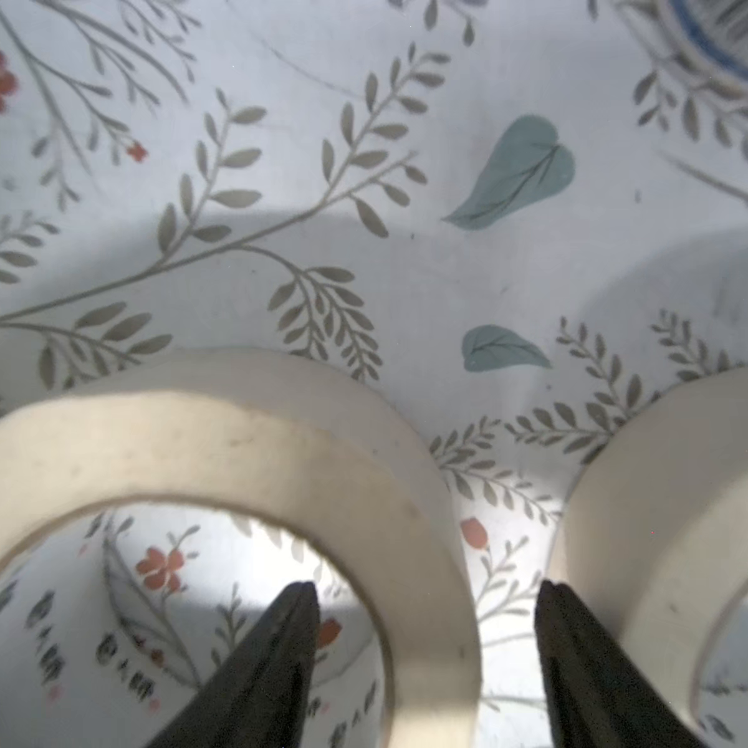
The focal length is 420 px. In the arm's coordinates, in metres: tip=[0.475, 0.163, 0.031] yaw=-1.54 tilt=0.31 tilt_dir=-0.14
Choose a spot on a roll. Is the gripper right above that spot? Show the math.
Roll: at (176, 440)
Going straight down, the gripper lands at: (434, 606)
Error right in the image ≈ -0.044 m
Error up in the image ≈ 0.043 m
Image right, in the arm's axes = (cos(yaw), sin(yaw)) = (cos(-1.54), sin(-1.54)) = (0.031, -1.000)
Image up, in the arm's axes = (-sin(yaw), cos(yaw)) = (1.000, 0.031)
Move = error right * image right + error up * image up = -0.044 * (0.031, -1.000) + 0.043 * (1.000, 0.031) = (0.042, 0.045) m
Target = tip + move = (0.475, 0.163) + (0.042, 0.045) = (0.517, 0.208) m
Length of the move = sqrt(0.042^2 + 0.045^2) = 0.062 m
Lined up (within 0.02 m)? 0.062 >= 0.02, so no
